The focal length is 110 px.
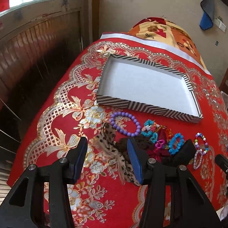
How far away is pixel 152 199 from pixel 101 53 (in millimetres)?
504

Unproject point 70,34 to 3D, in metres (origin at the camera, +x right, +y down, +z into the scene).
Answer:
(-0.235, -0.445, 0.448)

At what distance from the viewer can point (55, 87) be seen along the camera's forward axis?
0.985 feet

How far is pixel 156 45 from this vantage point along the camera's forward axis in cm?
45.0

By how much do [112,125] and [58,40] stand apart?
47.4 centimetres

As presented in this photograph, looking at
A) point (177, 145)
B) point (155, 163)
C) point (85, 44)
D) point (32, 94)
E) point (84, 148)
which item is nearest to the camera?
point (155, 163)

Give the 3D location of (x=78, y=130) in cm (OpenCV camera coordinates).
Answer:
(-8.0, 3.8, 23.6)

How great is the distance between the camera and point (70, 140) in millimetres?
221

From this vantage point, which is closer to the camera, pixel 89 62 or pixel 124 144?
pixel 124 144

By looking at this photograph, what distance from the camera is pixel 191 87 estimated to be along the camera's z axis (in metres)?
0.329

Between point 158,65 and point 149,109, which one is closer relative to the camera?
point 149,109

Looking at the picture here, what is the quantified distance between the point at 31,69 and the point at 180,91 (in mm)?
567

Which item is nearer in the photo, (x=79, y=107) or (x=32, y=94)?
(x=79, y=107)

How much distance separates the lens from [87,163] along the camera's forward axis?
0.200 m

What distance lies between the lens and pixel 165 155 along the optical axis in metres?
0.208

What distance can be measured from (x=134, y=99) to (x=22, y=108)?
1.265ft

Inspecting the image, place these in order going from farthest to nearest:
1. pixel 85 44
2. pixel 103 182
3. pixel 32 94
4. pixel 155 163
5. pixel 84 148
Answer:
1. pixel 85 44
2. pixel 32 94
3. pixel 103 182
4. pixel 84 148
5. pixel 155 163

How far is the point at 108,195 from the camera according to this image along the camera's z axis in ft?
0.556

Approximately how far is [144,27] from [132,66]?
1.388 ft

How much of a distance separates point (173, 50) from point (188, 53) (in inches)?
5.14

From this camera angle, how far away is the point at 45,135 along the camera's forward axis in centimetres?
21.8

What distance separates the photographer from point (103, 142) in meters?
0.207

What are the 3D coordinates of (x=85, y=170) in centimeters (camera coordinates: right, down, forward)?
(-5.6, 11.4, 19.3)
